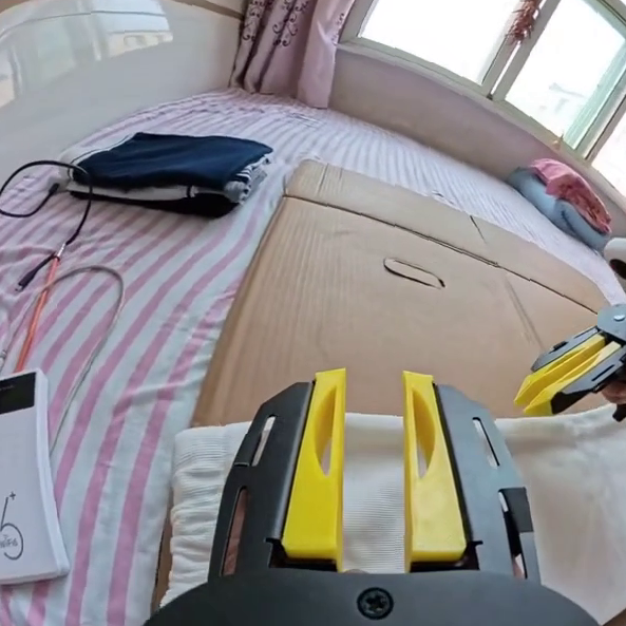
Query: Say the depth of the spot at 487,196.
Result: Its depth is about 155.5 cm.
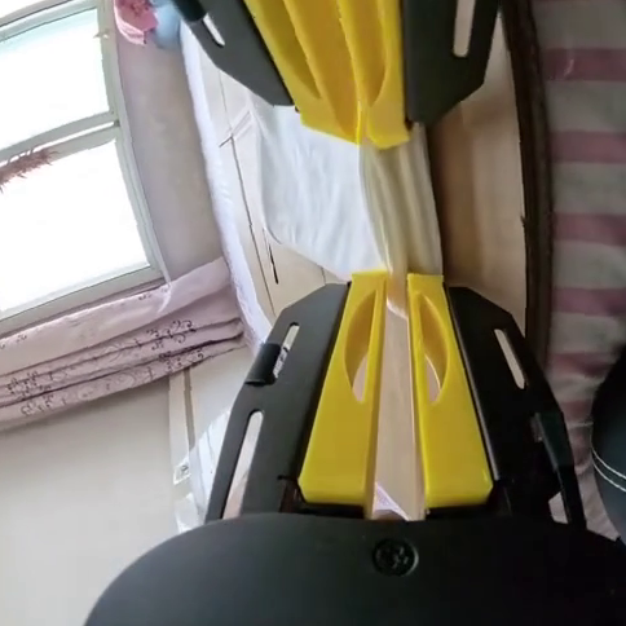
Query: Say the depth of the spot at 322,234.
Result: Its depth is about 37.0 cm.
